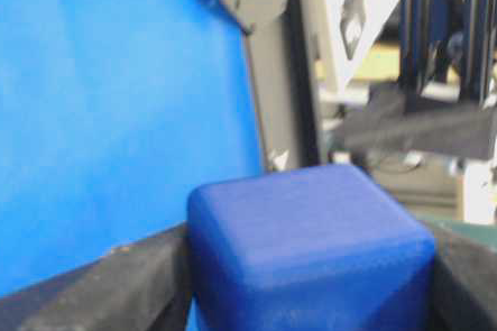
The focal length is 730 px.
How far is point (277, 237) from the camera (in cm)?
13.0
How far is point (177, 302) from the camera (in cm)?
14.5
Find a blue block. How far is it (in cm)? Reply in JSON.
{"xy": [312, 263], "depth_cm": 12.4}
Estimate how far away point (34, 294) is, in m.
0.11
